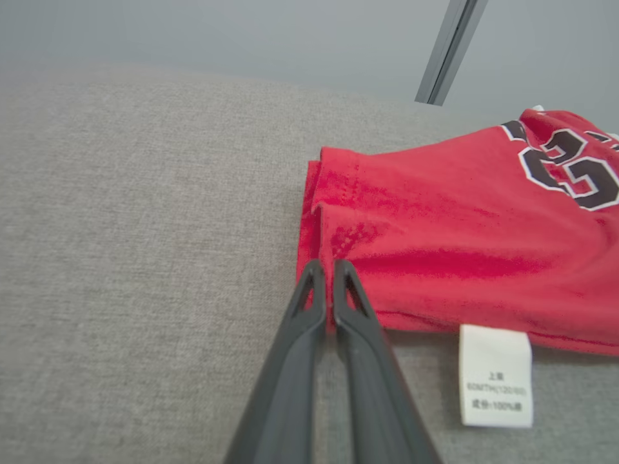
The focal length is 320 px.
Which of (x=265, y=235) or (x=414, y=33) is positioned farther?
(x=414, y=33)

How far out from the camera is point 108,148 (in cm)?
19.5

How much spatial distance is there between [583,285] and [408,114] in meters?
0.212

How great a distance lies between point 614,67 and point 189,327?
867mm

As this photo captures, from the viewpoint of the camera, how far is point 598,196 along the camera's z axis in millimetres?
195

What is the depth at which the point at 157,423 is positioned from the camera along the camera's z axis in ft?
0.326

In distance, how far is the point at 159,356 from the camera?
0.113 meters

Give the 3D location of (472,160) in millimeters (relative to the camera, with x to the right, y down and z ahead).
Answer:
(110, -49, 206)

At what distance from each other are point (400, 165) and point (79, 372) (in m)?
0.175

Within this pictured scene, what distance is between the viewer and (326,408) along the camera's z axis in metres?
0.106

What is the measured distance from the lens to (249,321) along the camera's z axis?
0.408 feet

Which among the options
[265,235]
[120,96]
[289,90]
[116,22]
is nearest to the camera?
[265,235]

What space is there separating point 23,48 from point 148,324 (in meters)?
0.702

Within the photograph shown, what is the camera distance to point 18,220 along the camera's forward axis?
149 mm

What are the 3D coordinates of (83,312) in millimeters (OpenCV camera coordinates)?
(-84, 30, 121)

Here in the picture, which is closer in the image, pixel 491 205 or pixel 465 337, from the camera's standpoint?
pixel 465 337

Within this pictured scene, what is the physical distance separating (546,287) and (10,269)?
230 mm

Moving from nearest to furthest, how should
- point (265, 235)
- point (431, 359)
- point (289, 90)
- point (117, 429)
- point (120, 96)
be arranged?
point (117, 429) → point (431, 359) → point (265, 235) → point (120, 96) → point (289, 90)

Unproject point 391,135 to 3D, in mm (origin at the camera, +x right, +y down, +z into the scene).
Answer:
(66, -78, 251)

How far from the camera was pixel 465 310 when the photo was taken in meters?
0.119

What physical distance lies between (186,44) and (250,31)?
11.3cm

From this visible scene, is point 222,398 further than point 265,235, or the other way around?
point 265,235

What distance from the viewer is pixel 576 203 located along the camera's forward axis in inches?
7.64
